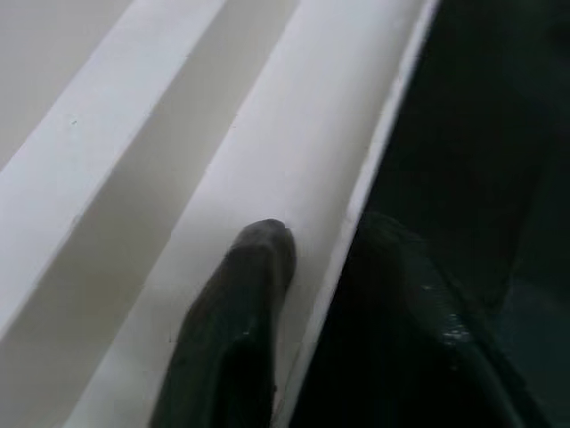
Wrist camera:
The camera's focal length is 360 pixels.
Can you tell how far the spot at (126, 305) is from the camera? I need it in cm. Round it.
about 12 centimetres
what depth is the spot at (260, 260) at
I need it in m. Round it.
about 0.07 metres
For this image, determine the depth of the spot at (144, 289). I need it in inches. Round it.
about 5 inches
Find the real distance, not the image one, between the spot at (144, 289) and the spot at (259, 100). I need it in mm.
about 86 millimetres
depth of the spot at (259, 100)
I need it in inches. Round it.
about 6 inches
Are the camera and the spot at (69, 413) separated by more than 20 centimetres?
no
